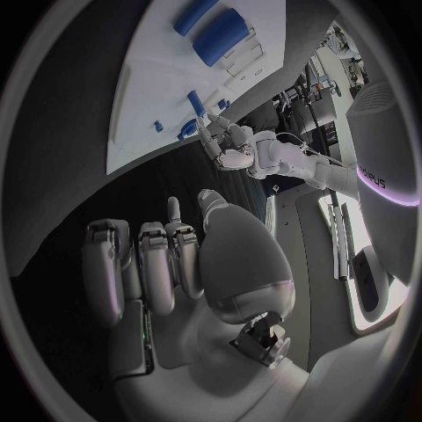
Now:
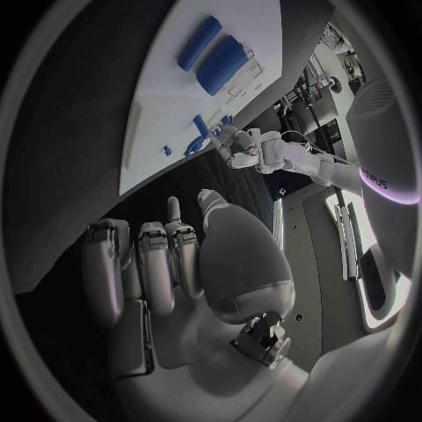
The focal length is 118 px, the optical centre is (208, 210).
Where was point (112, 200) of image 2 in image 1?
[99, 180]
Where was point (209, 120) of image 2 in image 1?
[205, 102]
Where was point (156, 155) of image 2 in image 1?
[146, 130]
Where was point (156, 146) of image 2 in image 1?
[147, 120]
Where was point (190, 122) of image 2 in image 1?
[184, 98]
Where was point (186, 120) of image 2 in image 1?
[180, 95]
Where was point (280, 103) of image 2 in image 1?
[279, 99]
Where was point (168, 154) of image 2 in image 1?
[159, 130]
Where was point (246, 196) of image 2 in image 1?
[240, 189]
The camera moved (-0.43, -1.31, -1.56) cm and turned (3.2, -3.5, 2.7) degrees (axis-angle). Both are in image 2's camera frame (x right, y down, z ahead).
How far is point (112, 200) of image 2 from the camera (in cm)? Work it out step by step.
Match in image 1: (99, 180)
Lens distortion: too large to triangulate
Depth by eye ≈ 22.7 cm
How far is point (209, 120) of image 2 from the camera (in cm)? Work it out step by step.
Match in image 1: (205, 102)
Lens distortion: too large to triangulate
Depth by eye ≈ 26.6 cm
